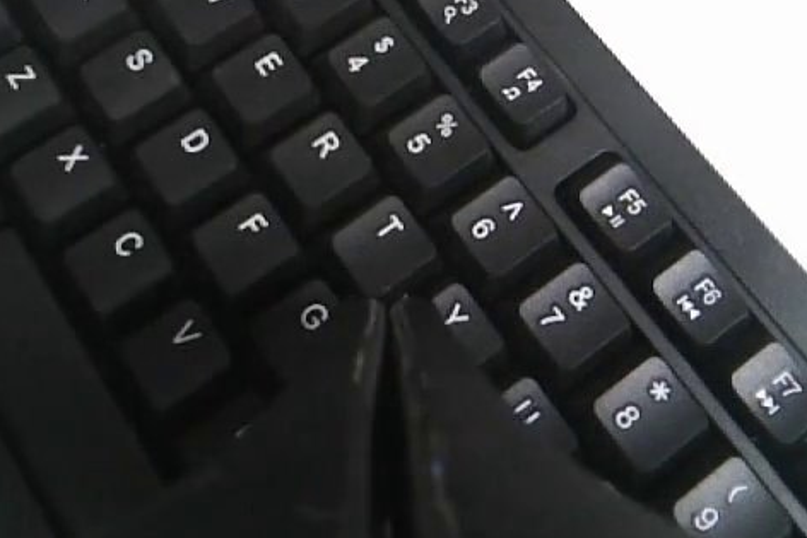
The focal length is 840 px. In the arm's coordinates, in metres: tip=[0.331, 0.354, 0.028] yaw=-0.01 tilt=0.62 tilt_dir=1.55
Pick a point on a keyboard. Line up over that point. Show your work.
Keyboard: at (199, 69)
Spot straight below the gripper: (381, 402)
Error right in the picture ≈ -0.035 m
Error up in the picture ≈ 0.059 m
Picture right, in the arm's axes = (cos(yaw), sin(yaw)) = (cos(-0.01), sin(-0.01)) = (1.000, -0.010)
Picture up, in the arm's axes = (-sin(yaw), cos(yaw)) = (0.010, 1.000)
Move = error right × picture right + error up × picture up = -0.035 × (1.000, -0.010) + 0.059 × (0.010, 1.000) = (-0.034, 0.059) m
Target = tip + move = (0.331, 0.354) + (-0.034, 0.059) = (0.297, 0.413) m
Distance to move = √((-0.034)² + 0.059²) = 0.068 m
Lined up before moving (within 0.02 m)? 0.068 ≥ 0.02, so no
